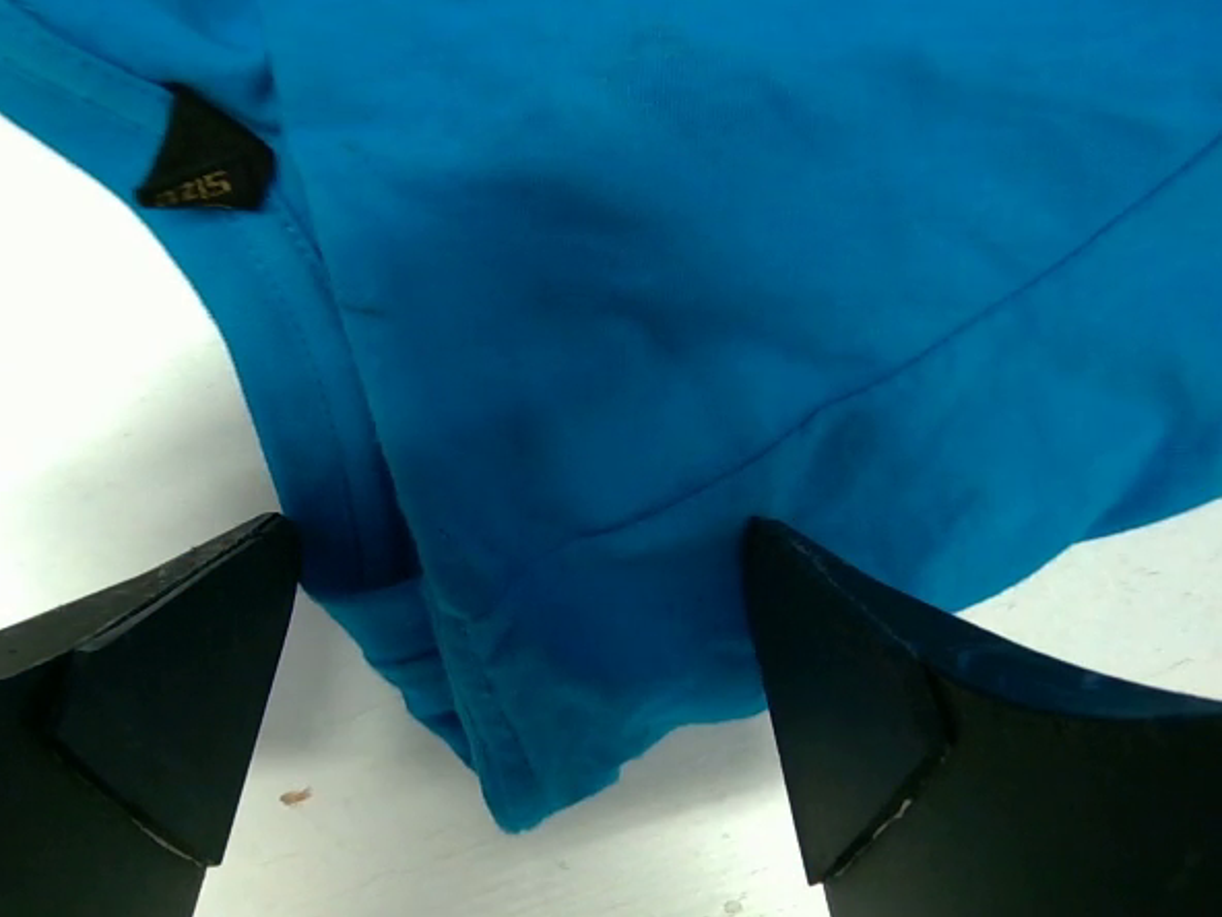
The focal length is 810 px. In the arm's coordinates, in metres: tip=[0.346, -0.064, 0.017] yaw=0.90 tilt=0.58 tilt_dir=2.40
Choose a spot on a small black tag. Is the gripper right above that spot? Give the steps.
Small black tag: at (215, 164)
Spot straight below the gripper: (516, 536)
Offset right in the picture ≈ -0.043 m
Offset up in the picture ≈ 0.064 m
Picture right, in the arm's axes = (cos(yaw), sin(yaw)) = (cos(0.90), sin(0.90)) = (0.622, 0.783)
Picture up, in the arm's axes = (-sin(yaw), cos(yaw)) = (-0.783, 0.622)
Move = offset right × picture right + offset up × picture up = -0.043 × (0.622, 0.783) + 0.064 × (-0.783, 0.622) = (-0.077, 0.006) m
Target = tip + move = (0.346, -0.064) + (-0.077, 0.006) = (0.269, -0.058) m
Length of the move = √((-0.077)² + 0.006²) = 0.077 m
Lined up (within 0.02 m)? 0.077 ≥ 0.02, so no
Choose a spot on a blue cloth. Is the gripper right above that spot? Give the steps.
Blue cloth: at (647, 246)
Spot straight below the gripper: (516, 536)
Offset right in the picture ≈ 0.022 m
Offset up in the picture ≈ 0.052 m
Picture right, in the arm's axes = (cos(yaw), sin(yaw)) = (cos(0.90), sin(0.90)) = (0.622, 0.783)
Picture up, in the arm's axes = (-sin(yaw), cos(yaw)) = (-0.783, 0.622)
Move = offset right × picture right + offset up × picture up = 0.022 × (0.622, 0.783) + 0.052 × (-0.783, 0.622) = (-0.027, 0.050) m
Target = tip + move = (0.346, -0.064) + (-0.027, 0.050) = (0.319, -0.014) m
Length of the move = √((-0.027)² + 0.050²) = 0.057 m
Lined up (within 0.02 m)? 0.057 ≥ 0.02, so no
